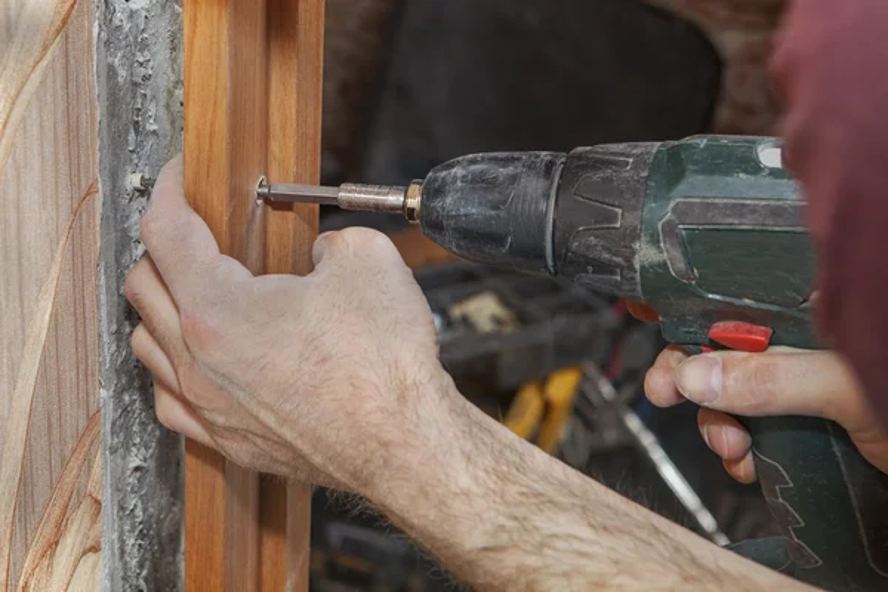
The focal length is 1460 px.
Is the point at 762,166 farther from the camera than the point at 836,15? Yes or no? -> Yes
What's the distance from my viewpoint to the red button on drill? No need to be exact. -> Approx. 599 millimetres
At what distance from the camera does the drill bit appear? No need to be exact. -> Approx. 596 millimetres
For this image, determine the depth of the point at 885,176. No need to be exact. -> Approx. 384 millimetres
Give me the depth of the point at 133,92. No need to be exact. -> Approx. 585 millimetres
